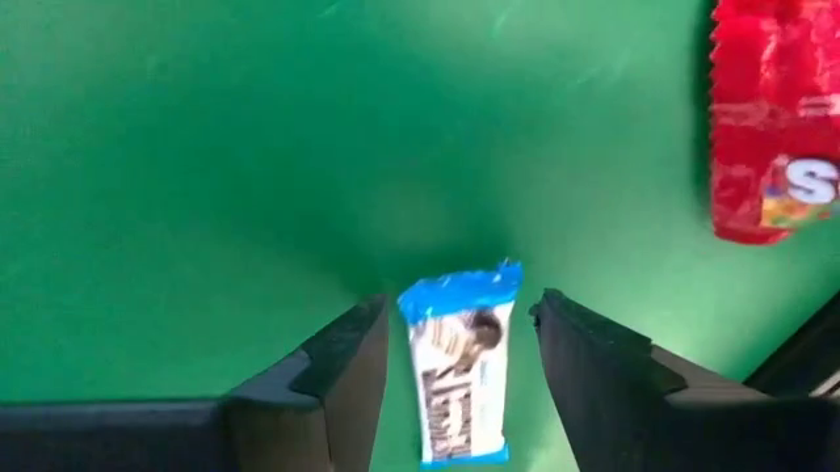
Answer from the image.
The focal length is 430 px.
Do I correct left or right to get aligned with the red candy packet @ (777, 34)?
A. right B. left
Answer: A
